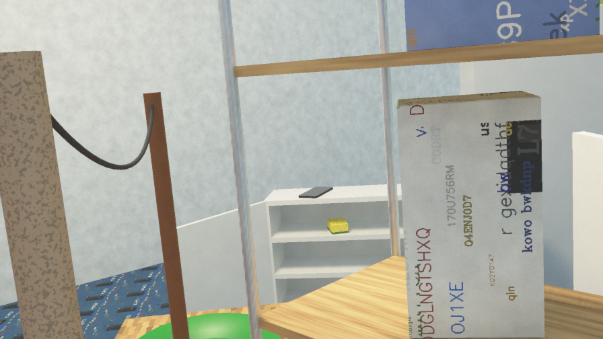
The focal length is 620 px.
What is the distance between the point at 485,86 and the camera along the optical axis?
7.773 feet

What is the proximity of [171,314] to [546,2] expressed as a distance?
0.49m

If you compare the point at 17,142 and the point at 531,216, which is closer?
the point at 17,142

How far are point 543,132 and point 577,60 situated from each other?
29.8cm

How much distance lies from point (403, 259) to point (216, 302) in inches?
61.27

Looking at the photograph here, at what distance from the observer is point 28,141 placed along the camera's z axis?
27.0 cm

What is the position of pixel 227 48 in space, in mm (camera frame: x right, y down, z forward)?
(-53, -88, 450)

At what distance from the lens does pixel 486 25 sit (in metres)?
0.40

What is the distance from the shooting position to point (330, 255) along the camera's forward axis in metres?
2.41

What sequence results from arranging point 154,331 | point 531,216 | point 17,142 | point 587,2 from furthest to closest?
1. point 154,331
2. point 531,216
3. point 587,2
4. point 17,142

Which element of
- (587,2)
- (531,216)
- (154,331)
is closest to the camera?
(587,2)

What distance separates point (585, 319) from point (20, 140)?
0.38 meters

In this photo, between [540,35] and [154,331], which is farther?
[154,331]

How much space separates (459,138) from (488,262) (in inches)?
3.37

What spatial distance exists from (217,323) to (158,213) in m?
0.35

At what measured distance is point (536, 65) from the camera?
2.37 meters

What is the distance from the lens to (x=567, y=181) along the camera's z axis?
8.044 ft

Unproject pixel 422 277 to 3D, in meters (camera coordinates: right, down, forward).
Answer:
(0.082, 0.073, 0.421)

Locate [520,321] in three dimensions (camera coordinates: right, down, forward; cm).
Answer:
(14.6, 10.1, 41.6)

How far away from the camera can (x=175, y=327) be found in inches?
26.81

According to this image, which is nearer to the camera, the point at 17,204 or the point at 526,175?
the point at 17,204

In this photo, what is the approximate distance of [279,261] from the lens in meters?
2.35

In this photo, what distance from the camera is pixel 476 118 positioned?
39.7cm
